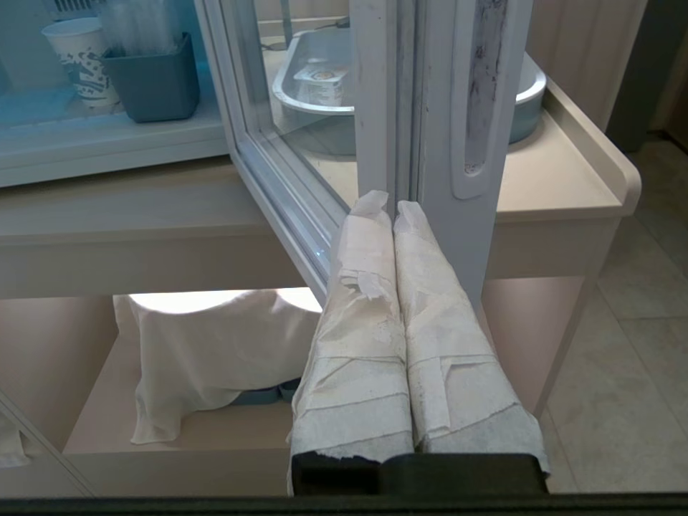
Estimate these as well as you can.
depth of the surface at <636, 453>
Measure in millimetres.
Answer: 1164 millimetres
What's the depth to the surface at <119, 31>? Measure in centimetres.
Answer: 51.6 centimetres
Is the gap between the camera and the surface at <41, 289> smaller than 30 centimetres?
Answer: No
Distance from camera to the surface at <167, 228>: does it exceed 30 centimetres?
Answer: Yes
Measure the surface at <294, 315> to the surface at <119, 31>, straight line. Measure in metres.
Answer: 0.436 metres
